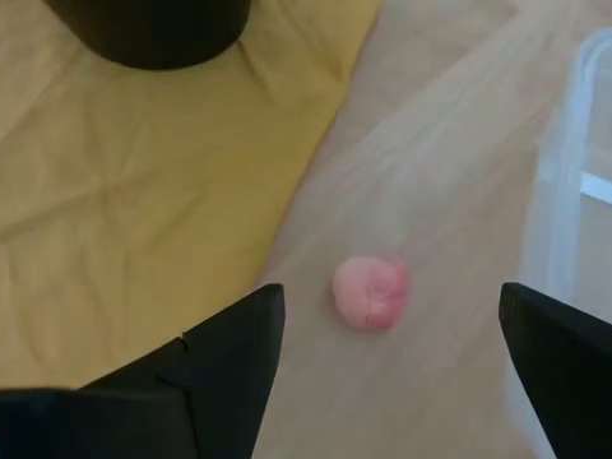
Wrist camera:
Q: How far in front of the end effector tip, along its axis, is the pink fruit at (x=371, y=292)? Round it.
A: 0.04 metres more.
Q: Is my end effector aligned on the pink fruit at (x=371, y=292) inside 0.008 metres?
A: No.
